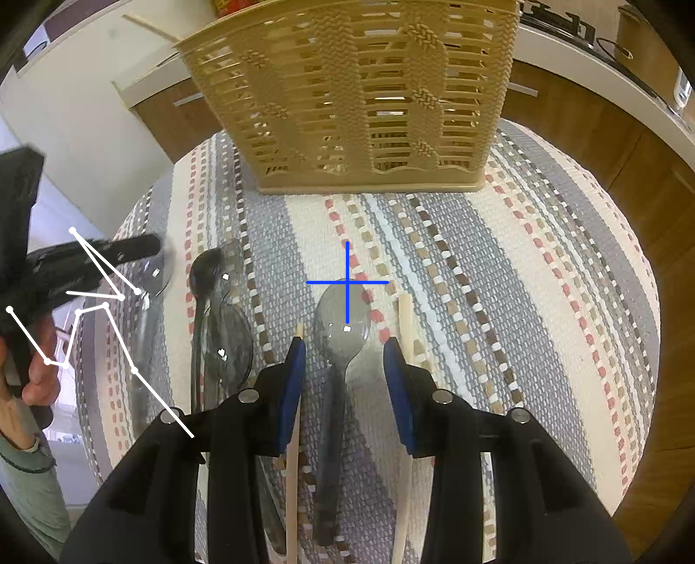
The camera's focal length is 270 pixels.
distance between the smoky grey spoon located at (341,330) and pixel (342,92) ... 13 centimeters
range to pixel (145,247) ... 16 centimeters
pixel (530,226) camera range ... 15 centimeters
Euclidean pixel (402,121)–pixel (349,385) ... 15 centimeters
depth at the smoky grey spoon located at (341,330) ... 15 centimeters
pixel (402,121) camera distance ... 13 centimeters
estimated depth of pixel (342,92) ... 12 centimeters
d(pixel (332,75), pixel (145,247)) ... 18 centimeters
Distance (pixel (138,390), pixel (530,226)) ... 33 centimeters
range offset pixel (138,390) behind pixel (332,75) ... 5 centimeters
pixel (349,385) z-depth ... 14 centimeters
